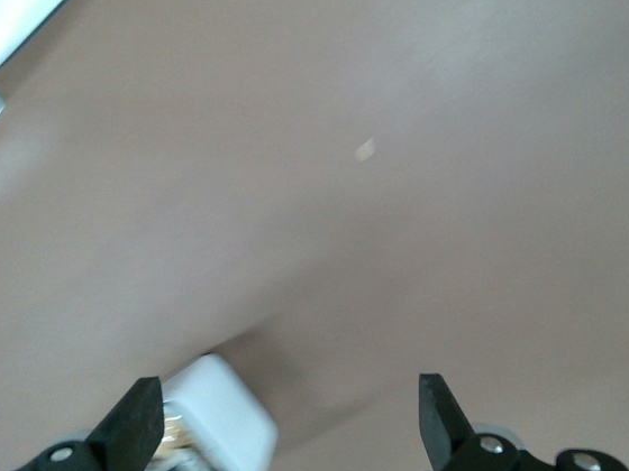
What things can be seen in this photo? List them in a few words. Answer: Two black gripper fingers, a white rounded object, a plain beige-grey surface, a small pale fleck
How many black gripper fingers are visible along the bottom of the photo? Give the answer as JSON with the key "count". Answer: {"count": 2}
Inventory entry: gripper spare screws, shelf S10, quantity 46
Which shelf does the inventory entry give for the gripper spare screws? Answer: The gripper spare screws are on shelf S10.
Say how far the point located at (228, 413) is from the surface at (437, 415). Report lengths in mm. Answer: The point located at (228, 413) and the surface at (437, 415) sit about 412 millimeters from each other.
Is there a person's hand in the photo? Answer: No, there is no hand in view.
